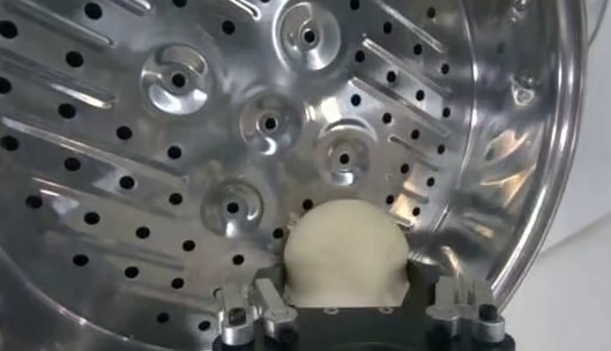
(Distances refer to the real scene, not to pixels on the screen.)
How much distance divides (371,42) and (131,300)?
0.20m

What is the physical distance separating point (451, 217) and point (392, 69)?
0.11 metres

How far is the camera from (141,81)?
0.19m

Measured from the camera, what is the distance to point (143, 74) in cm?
18.8

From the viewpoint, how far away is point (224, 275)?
0.751 ft

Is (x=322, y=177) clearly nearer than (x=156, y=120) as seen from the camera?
No

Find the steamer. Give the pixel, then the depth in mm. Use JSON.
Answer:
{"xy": [169, 140], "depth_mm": 200}

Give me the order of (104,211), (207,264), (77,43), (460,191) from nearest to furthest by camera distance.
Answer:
(77,43)
(104,211)
(207,264)
(460,191)

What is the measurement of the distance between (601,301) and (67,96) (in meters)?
0.57

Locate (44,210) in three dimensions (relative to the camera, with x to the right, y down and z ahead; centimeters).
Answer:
(-12.4, 1.7, 18.9)

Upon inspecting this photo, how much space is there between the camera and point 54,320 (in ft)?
0.64

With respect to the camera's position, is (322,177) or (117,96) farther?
(322,177)

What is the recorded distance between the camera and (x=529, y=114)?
0.21 m

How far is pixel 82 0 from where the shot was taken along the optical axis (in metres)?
0.17

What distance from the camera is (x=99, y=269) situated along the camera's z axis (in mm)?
204

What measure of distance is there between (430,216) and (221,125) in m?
0.16

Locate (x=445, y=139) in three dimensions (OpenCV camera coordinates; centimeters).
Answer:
(9.6, -2.5, 25.5)

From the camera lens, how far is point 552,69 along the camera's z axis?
7.63 inches
